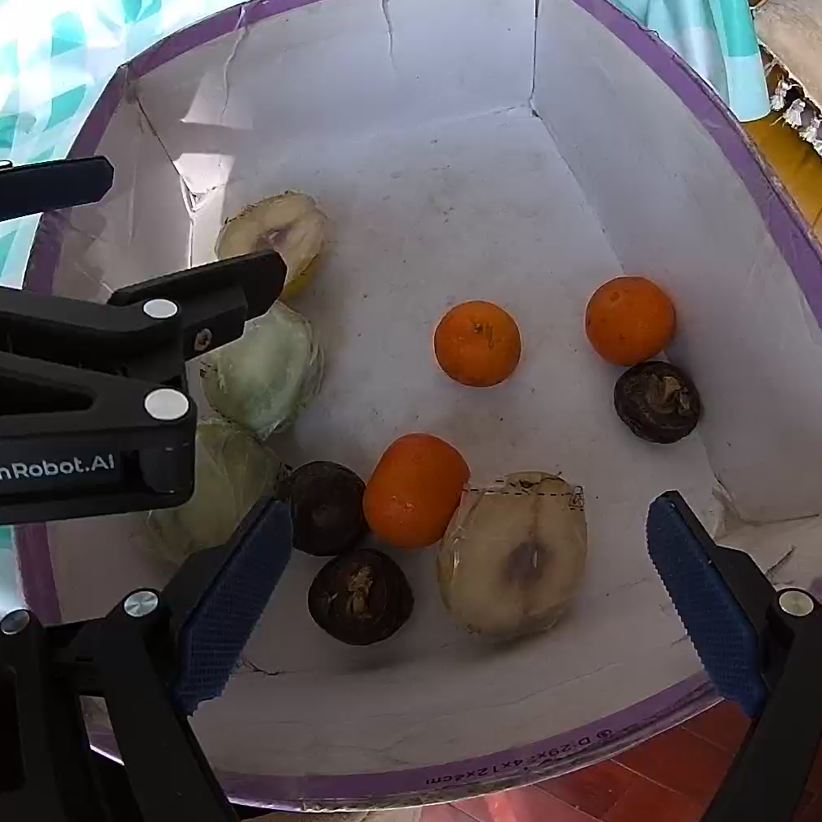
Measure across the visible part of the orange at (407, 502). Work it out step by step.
Real span: about 4.4 cm
Edge pixels: (388, 542), (440, 438)
Span in the image = sqrt((440 - 388)^2 + (542 - 438)^2) = 116 px
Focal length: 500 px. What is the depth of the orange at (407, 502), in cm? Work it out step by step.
Distance from the camera = focal length * real span / span in the image = 500 * 4.4 / 116 = 19.0 cm
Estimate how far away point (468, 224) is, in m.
0.27
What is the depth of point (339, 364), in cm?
23.7
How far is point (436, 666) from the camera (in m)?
0.17
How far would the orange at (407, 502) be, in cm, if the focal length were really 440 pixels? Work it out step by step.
Distance from the camera = focal length * real span / span in the image = 440 * 4.4 / 116 = 16.7 cm
